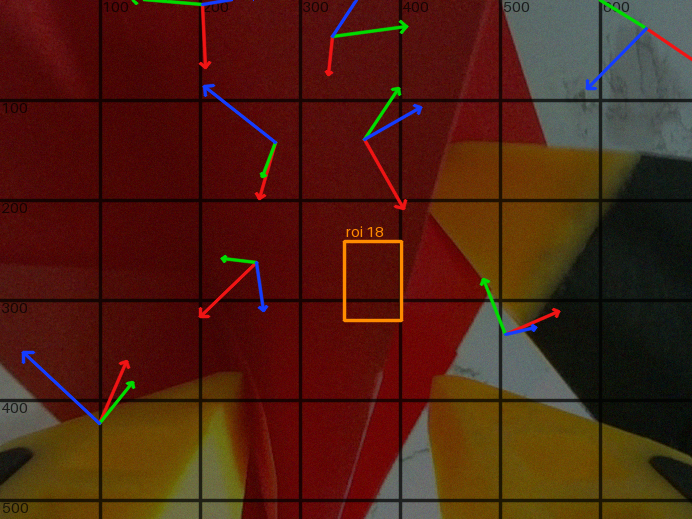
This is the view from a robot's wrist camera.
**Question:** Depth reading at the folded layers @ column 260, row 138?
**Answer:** The depth is 8.3cm.

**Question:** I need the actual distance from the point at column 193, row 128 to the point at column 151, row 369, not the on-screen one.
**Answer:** Roughly 4.7cm in a straight line.

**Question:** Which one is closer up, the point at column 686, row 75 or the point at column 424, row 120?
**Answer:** The point at column 424, row 120 is nearer the lens.

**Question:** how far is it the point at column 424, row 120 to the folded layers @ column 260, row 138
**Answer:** Just about 2.8cm.

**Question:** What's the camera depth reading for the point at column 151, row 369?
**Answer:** The depth is 10.0cm.

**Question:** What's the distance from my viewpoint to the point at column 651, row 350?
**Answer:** Approximately 8.7cm.

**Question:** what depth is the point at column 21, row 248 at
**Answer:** It's roughly 8.4cm from the lens.

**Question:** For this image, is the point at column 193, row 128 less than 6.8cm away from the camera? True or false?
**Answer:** False.

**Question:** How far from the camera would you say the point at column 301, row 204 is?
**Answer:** That's 8.3cm.

